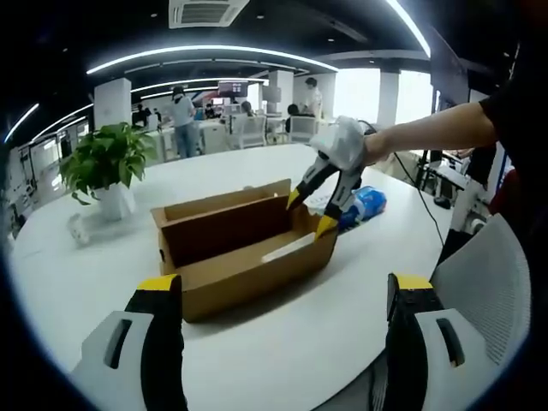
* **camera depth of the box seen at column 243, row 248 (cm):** 37.5
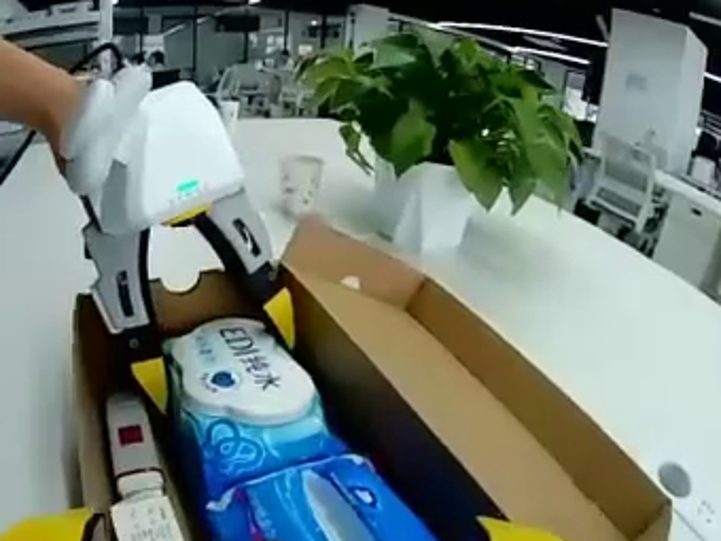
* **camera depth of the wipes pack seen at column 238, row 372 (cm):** 25.0
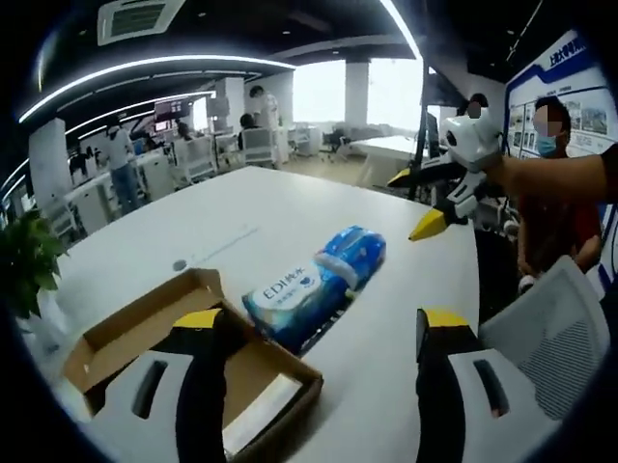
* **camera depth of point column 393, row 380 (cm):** 20.3
